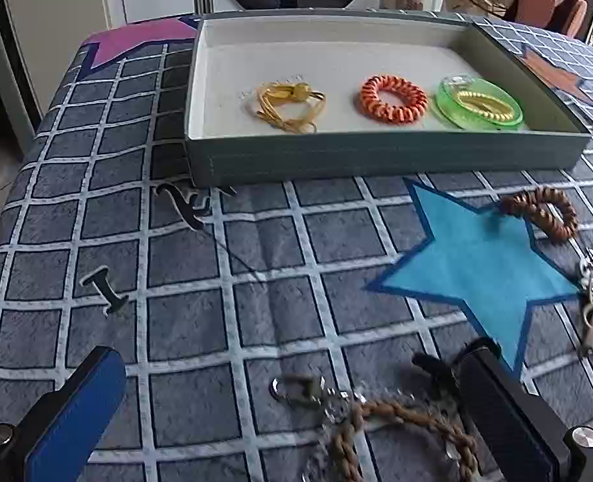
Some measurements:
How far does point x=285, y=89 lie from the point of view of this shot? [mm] 281 millimeters
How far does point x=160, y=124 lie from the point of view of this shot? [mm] 270 millimeters
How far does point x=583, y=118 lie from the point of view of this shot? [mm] 320 millimeters
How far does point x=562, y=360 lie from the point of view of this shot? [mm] 164 millimeters
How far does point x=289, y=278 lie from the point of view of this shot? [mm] 191 millimeters
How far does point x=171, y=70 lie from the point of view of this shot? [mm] 325 millimeters
